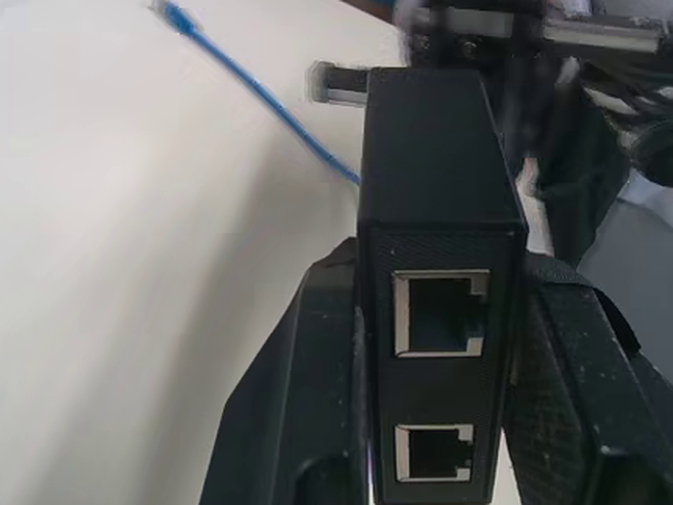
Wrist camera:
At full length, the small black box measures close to 0.074 m.
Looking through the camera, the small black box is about 0.074 m away.
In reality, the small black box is 0.020 m wide.
